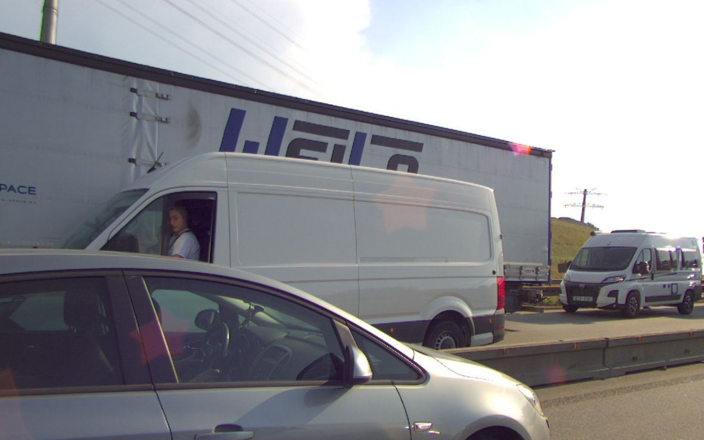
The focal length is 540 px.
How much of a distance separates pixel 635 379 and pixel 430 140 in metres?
5.39

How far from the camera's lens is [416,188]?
22.7ft

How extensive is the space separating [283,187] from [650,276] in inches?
585

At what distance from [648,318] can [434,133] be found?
28.2 ft

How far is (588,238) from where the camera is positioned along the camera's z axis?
17.8m

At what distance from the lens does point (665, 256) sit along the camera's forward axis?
694 inches

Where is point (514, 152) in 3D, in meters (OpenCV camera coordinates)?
(3.49, -1.40, 12.09)

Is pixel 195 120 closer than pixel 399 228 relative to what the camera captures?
No

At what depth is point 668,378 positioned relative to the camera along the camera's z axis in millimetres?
7068

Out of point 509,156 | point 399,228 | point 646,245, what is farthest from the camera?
point 646,245

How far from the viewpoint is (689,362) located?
333 inches

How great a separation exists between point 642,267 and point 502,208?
1034 centimetres

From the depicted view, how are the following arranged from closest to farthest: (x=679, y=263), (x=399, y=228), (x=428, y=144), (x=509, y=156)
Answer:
(x=399, y=228) → (x=428, y=144) → (x=509, y=156) → (x=679, y=263)

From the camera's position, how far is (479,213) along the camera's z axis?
760cm

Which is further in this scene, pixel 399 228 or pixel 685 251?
pixel 685 251

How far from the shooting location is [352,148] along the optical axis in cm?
950

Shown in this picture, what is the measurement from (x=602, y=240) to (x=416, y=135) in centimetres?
978

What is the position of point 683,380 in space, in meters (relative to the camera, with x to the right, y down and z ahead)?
(4.19, 1.96, 7.03)

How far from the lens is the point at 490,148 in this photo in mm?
11615

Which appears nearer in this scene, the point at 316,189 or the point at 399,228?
the point at 316,189

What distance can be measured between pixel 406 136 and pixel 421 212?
3667mm

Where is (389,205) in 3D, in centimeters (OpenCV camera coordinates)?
(44, -17, 662)

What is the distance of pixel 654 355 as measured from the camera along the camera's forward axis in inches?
319
